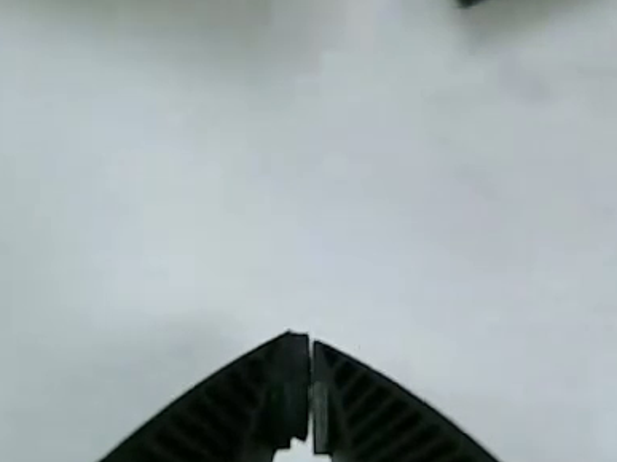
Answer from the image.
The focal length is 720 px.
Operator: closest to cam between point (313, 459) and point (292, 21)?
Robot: Measured from the camera, the closer of point (313, 459) and point (292, 21) is point (292, 21).
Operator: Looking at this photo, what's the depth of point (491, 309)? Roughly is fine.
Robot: The camera is separated from point (491, 309) by 17 cm.
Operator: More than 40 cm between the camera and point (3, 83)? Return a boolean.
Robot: false
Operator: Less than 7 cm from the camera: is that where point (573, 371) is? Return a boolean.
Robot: false
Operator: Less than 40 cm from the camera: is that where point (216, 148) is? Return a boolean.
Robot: true
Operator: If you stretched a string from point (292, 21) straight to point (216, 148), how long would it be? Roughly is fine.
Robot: In the real scene, point (292, 21) and point (216, 148) are separated by 3 cm, point to point.
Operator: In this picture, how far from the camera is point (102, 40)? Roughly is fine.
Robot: The distance between the lens and point (102, 40) is 16 cm.
